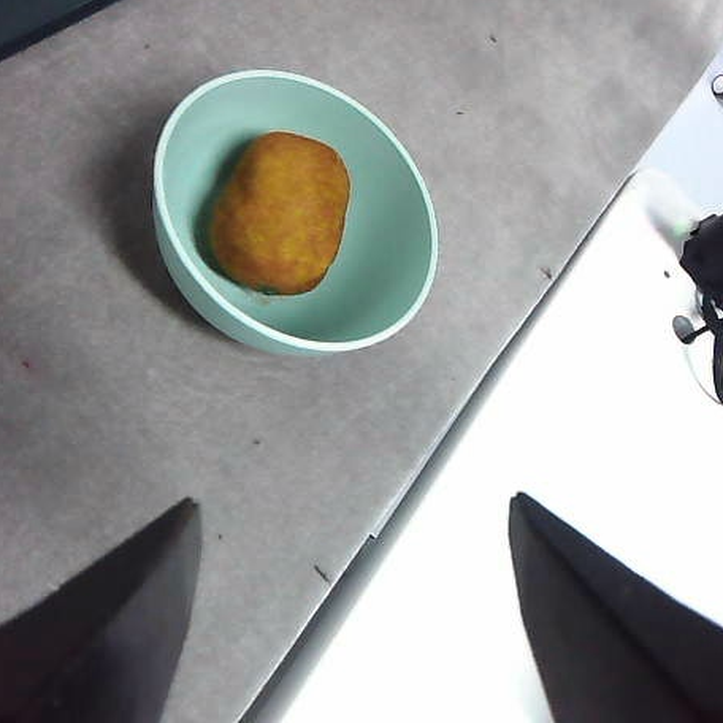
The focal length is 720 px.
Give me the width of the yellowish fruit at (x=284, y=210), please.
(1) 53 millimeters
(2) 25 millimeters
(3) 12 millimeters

(1) 53 millimeters

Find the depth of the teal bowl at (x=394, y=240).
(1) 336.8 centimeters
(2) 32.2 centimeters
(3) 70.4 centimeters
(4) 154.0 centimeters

(2) 32.2 centimeters

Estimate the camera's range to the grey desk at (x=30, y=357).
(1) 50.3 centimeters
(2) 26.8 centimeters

(2) 26.8 centimeters

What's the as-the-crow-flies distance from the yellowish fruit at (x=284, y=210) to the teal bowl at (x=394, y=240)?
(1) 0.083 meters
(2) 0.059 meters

(2) 0.059 meters

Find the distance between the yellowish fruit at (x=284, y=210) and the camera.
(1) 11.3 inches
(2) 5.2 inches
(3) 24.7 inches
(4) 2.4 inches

(1) 11.3 inches

